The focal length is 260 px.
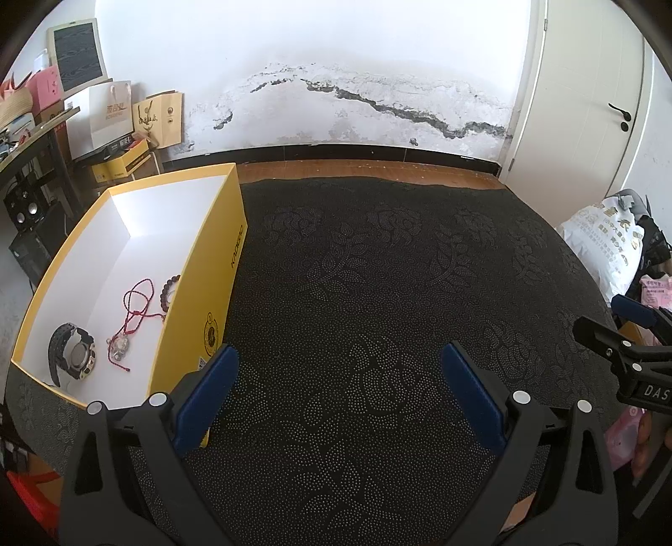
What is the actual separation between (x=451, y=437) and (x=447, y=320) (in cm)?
13.7

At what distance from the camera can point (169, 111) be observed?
3.407 feet

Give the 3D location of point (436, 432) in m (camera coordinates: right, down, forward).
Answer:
(0.093, 0.150, 0.195)

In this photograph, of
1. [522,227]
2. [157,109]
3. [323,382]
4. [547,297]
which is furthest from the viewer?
[157,109]

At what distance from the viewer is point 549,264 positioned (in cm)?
36.2

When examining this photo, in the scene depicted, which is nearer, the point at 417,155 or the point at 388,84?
the point at 388,84

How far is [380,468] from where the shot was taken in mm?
173

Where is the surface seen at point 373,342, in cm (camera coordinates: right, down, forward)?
(3.8, 7.2, 26.0)

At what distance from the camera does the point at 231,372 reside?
102mm

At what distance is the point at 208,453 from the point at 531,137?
80.94 inches

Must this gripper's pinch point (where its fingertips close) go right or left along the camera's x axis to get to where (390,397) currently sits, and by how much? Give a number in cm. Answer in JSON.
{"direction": "right", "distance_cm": 5.1}

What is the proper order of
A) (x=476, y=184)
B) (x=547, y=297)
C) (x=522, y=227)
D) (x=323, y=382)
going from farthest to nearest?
(x=476, y=184), (x=522, y=227), (x=547, y=297), (x=323, y=382)

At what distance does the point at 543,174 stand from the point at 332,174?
1381 mm

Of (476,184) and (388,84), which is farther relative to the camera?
(476,184)

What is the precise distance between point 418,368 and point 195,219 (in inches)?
14.28

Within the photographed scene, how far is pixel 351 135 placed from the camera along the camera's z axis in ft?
4.77

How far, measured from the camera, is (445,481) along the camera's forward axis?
0.523 feet

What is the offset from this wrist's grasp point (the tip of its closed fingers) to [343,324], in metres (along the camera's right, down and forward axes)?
(0.008, 0.021, 0.142)

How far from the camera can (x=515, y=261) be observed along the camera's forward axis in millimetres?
358

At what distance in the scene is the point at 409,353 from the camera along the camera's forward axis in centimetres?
25.3

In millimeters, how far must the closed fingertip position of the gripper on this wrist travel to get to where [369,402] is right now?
126

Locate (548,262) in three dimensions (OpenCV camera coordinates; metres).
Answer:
(0.398, -0.018, 0.365)

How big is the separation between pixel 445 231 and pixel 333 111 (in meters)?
1.31

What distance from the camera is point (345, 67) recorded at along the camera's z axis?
1.12 meters

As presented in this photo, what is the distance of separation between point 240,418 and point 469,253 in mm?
374

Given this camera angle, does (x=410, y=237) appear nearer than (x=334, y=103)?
Yes

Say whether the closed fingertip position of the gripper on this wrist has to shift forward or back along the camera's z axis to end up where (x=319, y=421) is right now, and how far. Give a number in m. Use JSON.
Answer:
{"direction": "forward", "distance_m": 0.072}
